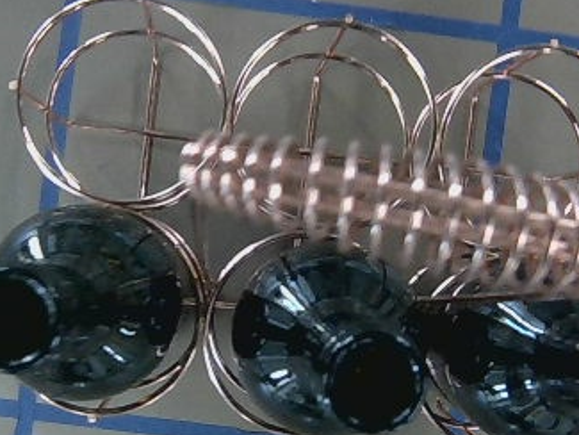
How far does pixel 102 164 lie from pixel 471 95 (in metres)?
0.20

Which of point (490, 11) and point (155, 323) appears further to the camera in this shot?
point (490, 11)

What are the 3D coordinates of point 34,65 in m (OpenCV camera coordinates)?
(-0.139, -0.083, 0.450)

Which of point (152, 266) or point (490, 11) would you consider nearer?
point (152, 266)

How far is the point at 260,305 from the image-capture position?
0.29 meters

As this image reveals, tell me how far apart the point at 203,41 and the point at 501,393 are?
0.26m

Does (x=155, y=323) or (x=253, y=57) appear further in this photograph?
(x=253, y=57)

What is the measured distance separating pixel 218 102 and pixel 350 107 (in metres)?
0.07

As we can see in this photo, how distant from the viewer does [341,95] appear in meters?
0.46

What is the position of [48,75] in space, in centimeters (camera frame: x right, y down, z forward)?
(-13.1, -7.7, 45.0)

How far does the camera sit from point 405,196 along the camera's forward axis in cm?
13.0

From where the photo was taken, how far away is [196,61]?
1.487 feet

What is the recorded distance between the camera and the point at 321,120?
1.494 ft

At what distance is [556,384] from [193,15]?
0.29 meters

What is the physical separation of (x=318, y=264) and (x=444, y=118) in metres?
0.19

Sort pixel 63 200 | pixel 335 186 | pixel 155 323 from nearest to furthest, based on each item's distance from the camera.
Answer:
pixel 335 186 → pixel 155 323 → pixel 63 200

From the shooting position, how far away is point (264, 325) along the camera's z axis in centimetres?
28.5

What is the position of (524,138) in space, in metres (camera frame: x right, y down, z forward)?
(0.129, -0.043, 0.462)

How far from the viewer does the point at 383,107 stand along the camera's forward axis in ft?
1.50

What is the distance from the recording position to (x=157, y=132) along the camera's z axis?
1.467 feet

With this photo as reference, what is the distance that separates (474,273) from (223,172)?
0.145ft

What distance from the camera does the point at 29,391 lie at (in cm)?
44.6

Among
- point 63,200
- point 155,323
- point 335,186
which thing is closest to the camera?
point 335,186
